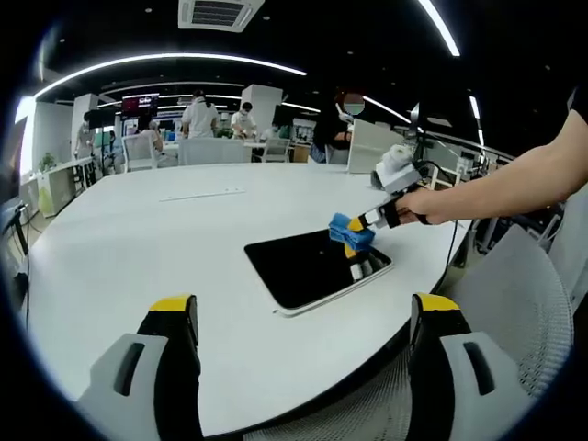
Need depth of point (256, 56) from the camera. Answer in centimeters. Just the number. 352.3
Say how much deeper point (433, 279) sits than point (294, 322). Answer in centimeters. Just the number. 9.2
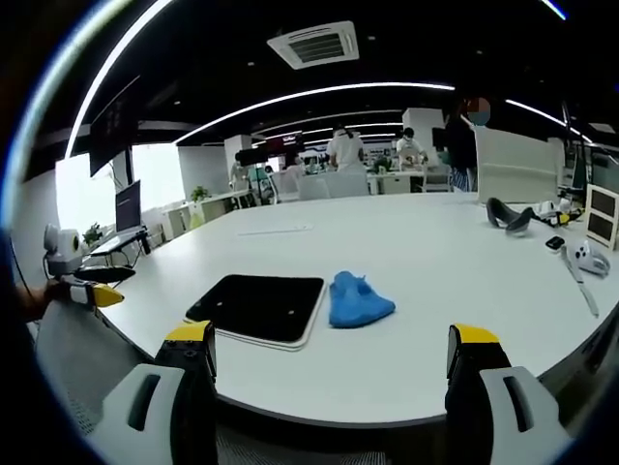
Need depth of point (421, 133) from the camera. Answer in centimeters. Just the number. 496.8
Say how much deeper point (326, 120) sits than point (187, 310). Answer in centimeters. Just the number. 540.4
